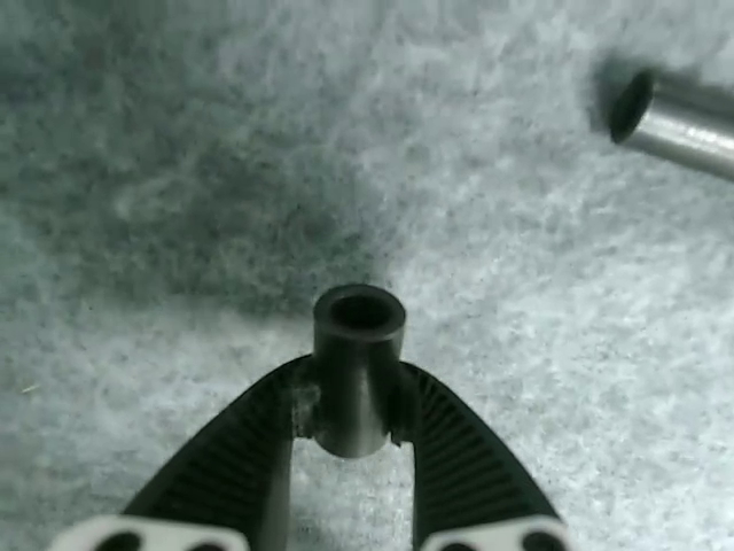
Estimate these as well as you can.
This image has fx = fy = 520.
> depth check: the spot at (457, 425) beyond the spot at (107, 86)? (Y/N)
N
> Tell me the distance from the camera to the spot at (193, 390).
15.3 cm
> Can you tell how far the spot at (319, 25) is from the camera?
13.0 cm
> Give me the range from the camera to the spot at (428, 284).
14.5 cm
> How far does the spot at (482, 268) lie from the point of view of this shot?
14.3 cm
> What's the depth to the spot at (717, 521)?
16.2 cm
